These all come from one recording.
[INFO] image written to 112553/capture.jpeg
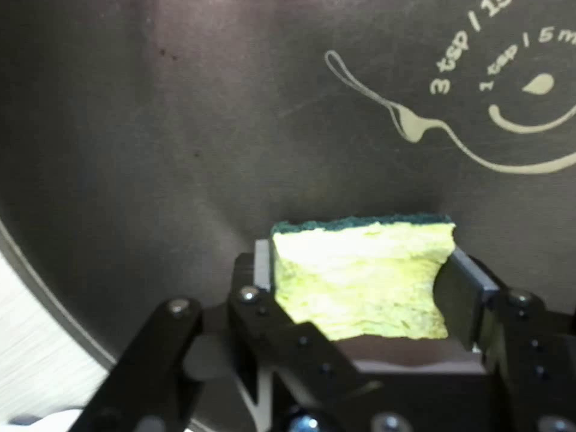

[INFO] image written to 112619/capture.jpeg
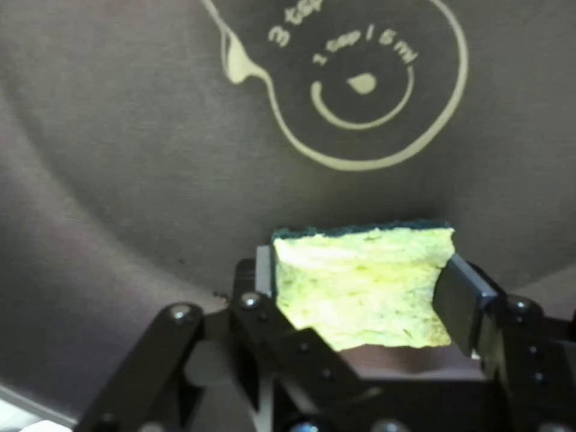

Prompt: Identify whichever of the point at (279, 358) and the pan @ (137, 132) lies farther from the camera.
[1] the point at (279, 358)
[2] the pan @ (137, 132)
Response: [2] the pan @ (137, 132)

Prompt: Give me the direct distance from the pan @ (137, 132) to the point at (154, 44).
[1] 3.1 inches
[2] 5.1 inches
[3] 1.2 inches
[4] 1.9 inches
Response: [3] 1.2 inches

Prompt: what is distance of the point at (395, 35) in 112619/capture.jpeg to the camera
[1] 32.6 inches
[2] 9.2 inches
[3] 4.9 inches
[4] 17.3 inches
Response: [3] 4.9 inches

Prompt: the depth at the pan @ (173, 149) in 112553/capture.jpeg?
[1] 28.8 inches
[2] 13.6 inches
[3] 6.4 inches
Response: [3] 6.4 inches

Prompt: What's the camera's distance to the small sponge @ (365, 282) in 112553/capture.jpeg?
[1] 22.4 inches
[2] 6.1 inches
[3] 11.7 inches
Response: [2] 6.1 inches

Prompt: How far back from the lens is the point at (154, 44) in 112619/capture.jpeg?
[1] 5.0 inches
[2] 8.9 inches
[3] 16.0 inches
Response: [1] 5.0 inches

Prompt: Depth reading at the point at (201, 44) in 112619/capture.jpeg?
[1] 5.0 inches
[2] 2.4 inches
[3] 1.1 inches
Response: [1] 5.0 inches

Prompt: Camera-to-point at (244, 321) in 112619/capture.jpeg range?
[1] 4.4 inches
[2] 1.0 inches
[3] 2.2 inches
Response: [1] 4.4 inches

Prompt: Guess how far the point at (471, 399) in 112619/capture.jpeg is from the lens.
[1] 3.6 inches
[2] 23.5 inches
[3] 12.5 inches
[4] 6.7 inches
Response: [1] 3.6 inches

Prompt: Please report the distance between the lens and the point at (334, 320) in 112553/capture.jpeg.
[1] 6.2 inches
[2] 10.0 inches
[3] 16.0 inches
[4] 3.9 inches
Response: [1] 6.2 inches

